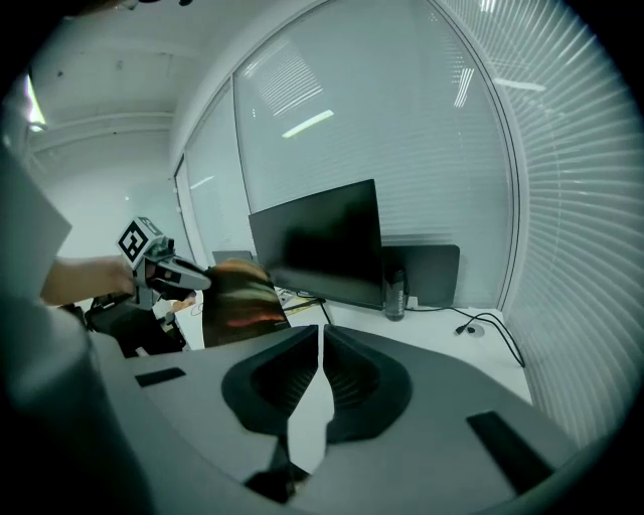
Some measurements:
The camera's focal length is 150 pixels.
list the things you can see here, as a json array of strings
["black monitor", "dark bottle", "white desk", "black cables", "gripper jaws", "handheld device with a black and white marker", "person's arm", "dark patterned item", "glass partition", "window blinds"]
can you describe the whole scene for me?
it looks like an office, with a white desk against a glass partition and blinds on the right. a black monitor, a dark bottle and some loose black cables are on the desk. on the left, an arm reaches in holding a device with a black and white square marker, and the camera's own gripper fills the bottom of the view.
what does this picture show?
a fisheye view from a gripper looking at a white desk with a black monitor and a bottle, while someone's arm holds another gripper-like device on the left.
Is the surface at [295, 276] nearer the camera than the dark bottle @ [393, 291] is?
No
